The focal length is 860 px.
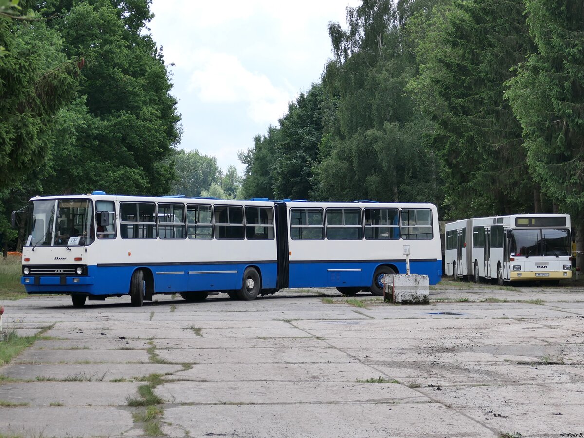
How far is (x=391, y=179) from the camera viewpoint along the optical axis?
196ft

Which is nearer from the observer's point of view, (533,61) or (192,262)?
(192,262)

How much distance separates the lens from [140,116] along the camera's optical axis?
45.3 metres

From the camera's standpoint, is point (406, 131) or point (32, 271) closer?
point (32, 271)

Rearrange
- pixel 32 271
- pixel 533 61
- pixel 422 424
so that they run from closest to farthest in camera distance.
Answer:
pixel 422 424, pixel 32 271, pixel 533 61

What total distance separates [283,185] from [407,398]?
71023mm

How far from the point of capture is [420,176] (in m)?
60.3

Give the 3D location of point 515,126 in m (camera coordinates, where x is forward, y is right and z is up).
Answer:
(41.66, 10.77, 4.45)

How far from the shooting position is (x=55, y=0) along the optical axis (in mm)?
42500

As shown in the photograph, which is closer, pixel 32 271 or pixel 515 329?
pixel 515 329

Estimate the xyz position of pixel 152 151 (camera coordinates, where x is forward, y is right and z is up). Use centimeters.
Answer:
(4603, -744, 360)

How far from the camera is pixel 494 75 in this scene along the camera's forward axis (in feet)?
139

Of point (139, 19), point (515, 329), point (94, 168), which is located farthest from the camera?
point (139, 19)

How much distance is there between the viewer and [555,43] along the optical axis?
34.3 metres

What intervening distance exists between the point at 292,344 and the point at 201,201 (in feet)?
41.3

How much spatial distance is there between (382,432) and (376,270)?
21.8 m

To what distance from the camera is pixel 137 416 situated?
7129 mm

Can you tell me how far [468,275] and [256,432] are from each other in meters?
36.1

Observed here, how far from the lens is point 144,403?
25.2ft

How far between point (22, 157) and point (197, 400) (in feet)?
40.5

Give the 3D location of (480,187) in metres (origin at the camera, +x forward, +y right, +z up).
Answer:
(42.38, 9.26, 1.54)

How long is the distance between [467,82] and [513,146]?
4453 millimetres

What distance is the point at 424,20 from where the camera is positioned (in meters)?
58.9
